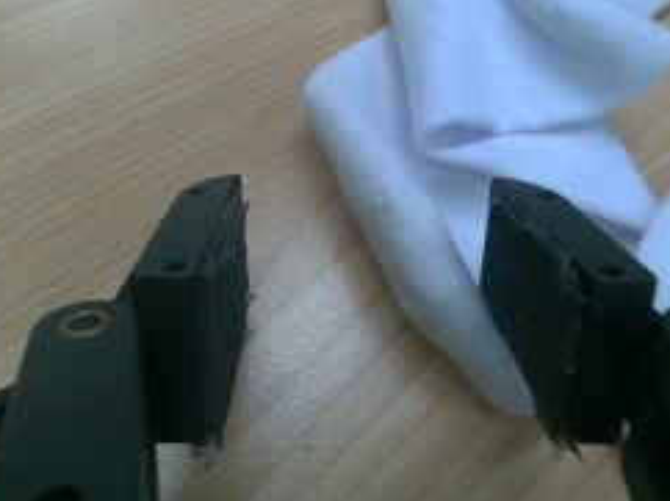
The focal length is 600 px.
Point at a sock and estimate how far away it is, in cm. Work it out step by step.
Position in the image: (472, 95)
Edge pixels: (347, 50), (626, 156)
Apparent size = √((626 - 347)² + (156 - 50)²) = 298 px
True size ≈ 6.1 cm
Depth = focal length · true size / apparent size = 600 · 6.1 / 298 = 12.3 cm
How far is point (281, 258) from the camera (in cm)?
12.0
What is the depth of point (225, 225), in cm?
8.9
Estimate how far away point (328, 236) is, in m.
0.123
